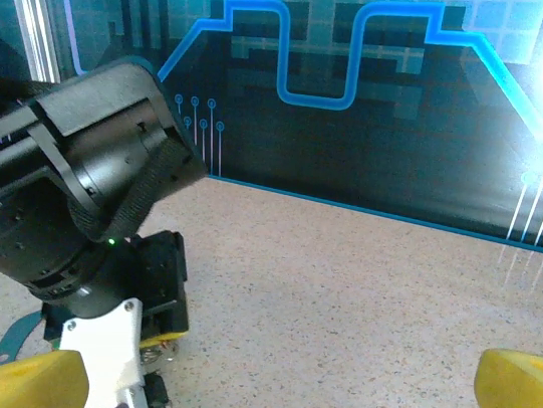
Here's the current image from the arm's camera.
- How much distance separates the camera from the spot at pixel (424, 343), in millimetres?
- 355 mm
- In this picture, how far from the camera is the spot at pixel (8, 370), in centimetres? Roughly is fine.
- 8 cm
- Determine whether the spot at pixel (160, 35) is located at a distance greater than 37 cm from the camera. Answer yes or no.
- yes
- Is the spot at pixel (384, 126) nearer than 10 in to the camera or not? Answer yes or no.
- no
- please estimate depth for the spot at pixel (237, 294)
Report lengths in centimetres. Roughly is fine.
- 41 cm
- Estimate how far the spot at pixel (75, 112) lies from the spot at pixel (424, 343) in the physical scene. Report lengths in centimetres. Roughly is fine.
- 34 cm
